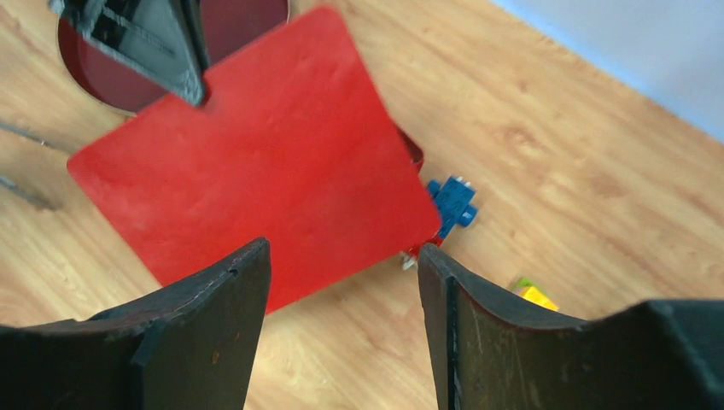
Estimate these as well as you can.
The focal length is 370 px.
Quick one: depth of the surface at (299, 249) in inches? Format: JSON
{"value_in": 11.8}
Measure the straight-line distance from the surface at (541, 42) to the surface at (329, 105). [inches] Format: JSON
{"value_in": 15.0}
Is the surface at (420, 268) nearer to the point the photo was taken from than the surface at (541, 42)? Format: JSON
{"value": true}
